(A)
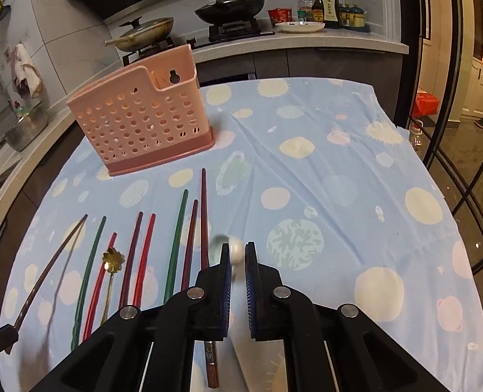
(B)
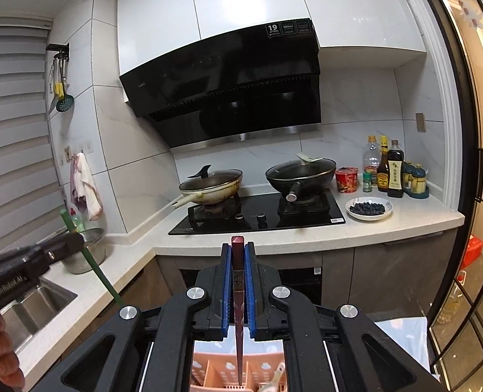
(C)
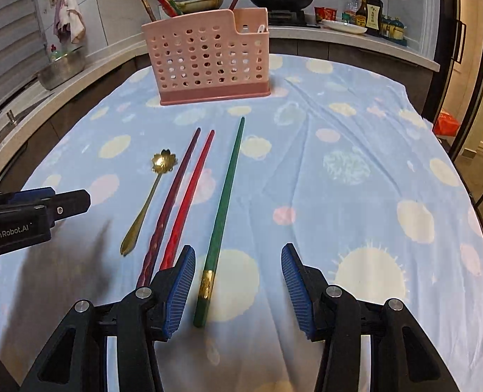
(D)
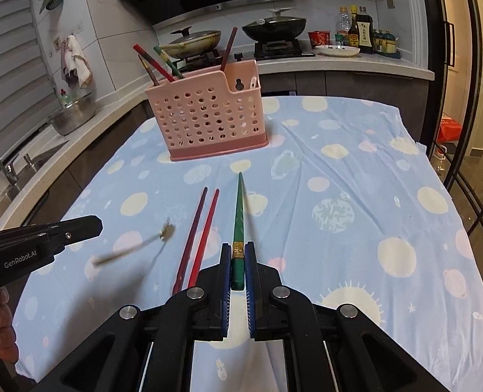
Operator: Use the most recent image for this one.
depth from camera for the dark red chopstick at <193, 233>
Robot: 255 millimetres
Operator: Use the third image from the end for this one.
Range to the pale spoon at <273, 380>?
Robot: 269 millimetres
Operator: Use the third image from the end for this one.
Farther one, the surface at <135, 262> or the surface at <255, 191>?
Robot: the surface at <255, 191>
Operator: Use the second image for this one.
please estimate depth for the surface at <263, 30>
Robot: 647 millimetres
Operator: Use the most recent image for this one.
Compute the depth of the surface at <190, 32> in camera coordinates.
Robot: 1078 millimetres
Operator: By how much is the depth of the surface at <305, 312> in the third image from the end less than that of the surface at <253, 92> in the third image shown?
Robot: 250 millimetres
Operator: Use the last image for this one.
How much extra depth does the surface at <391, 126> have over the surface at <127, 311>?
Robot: 296 millimetres
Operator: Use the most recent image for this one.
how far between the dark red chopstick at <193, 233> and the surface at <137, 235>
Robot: 85 millimetres
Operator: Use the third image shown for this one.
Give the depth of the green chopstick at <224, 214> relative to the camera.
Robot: 175 millimetres
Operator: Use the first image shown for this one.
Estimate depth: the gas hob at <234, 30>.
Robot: 767 millimetres
